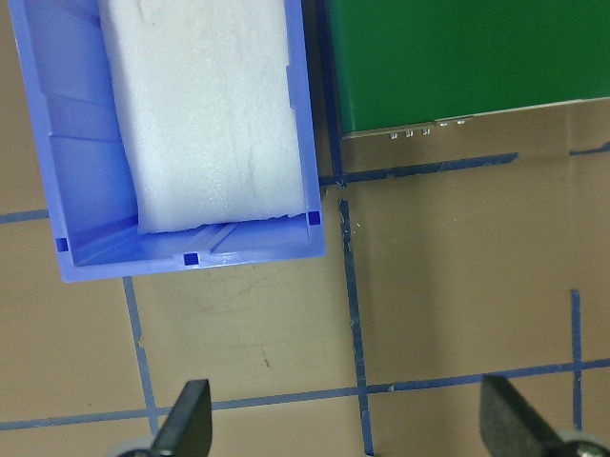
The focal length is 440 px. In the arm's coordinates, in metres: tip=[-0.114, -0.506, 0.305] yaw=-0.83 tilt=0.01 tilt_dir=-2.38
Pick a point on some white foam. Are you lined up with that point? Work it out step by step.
White foam: at (197, 66)
Going straight down, the gripper lands at: (321, 248)
Gap right in the picture ≈ -0.110 m
Gap up in the picture ≈ 0.176 m
Picture right, in the arm's axes = (cos(yaw), sin(yaw)) = (cos(-0.83), sin(-0.83)) = (0.675, -0.738)
Picture up, in the arm's axes = (-sin(yaw), cos(yaw)) = (0.738, 0.675)
Move = gap right * picture right + gap up * picture up = -0.110 * (0.675, -0.738) + 0.176 * (0.738, 0.675) = (0.056, 0.200) m
New position = tip + move = (-0.114, -0.506) + (0.056, 0.200) = (-0.058, -0.306) m
Length of the move = sqrt(0.056^2 + 0.200^2) = 0.208 m
Lined up (within 0.02 m)? 0.208 >= 0.02, so no
